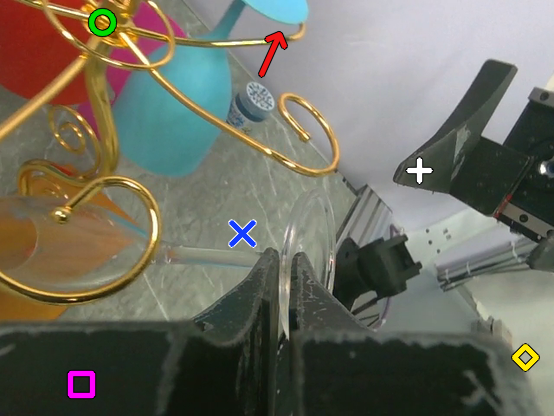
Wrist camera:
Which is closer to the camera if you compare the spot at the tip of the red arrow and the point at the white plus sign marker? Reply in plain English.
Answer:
Between the spot at the tip of the red arrow and the point at the white plus sign marker, the one that comes first in depth is the point at the white plus sign marker.
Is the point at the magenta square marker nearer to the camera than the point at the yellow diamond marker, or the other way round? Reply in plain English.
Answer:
Looking at the point at the yellow diamond marker and the point at the magenta square marker, the camera sits closer to the point at the magenta square marker.
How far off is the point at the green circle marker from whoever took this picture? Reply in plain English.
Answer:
The camera is separated from the point at the green circle marker by 16.8cm.
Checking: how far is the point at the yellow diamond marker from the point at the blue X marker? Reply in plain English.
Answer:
The point at the yellow diamond marker and the point at the blue X marker are 111.9cm apart.
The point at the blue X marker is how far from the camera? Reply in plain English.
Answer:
The point at the blue X marker appears at a camera distance of 57.9cm.
